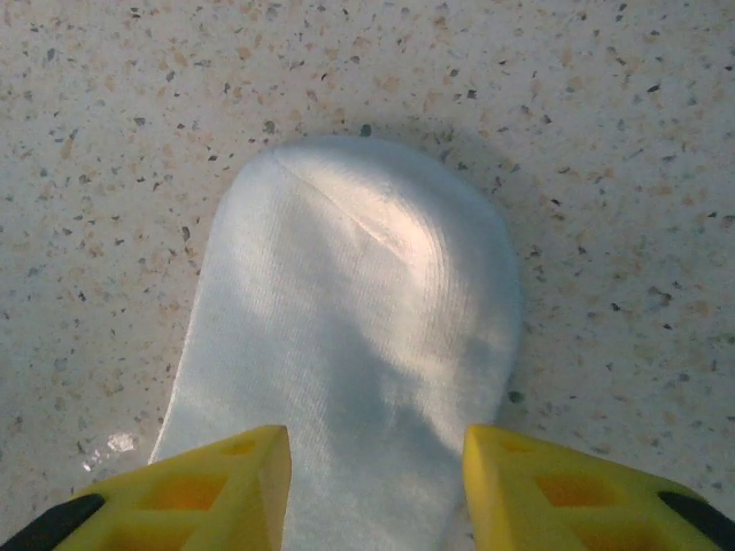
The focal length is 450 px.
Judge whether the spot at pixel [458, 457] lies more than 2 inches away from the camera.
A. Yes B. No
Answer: A
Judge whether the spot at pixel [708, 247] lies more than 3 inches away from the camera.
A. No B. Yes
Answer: B
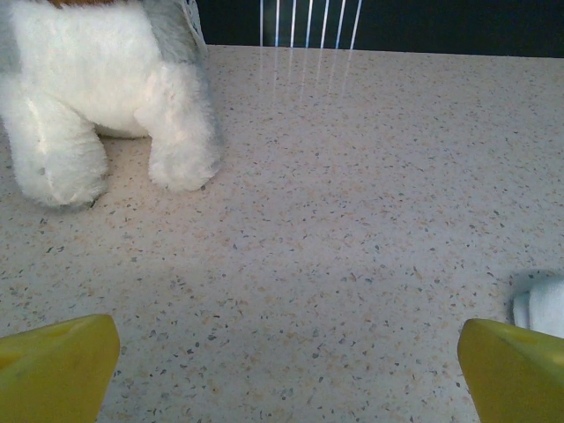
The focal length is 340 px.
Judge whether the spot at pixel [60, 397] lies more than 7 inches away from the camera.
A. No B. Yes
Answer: A
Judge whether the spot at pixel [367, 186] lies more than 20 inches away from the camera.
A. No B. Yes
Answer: A
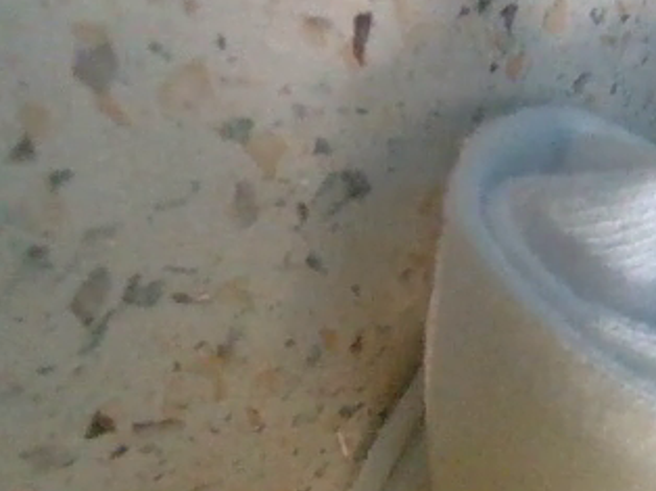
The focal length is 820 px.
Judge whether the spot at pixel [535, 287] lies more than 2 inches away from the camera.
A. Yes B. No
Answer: A
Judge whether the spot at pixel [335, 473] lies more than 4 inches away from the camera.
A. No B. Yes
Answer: A
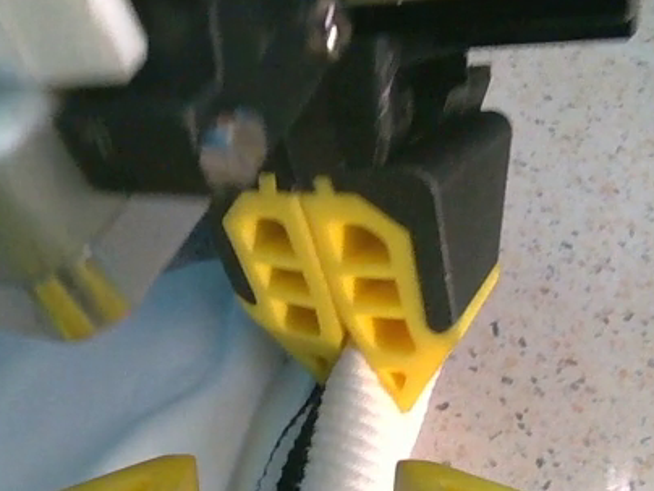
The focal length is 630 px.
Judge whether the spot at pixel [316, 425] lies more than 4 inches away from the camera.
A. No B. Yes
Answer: B
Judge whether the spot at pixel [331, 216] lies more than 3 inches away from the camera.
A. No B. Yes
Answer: B
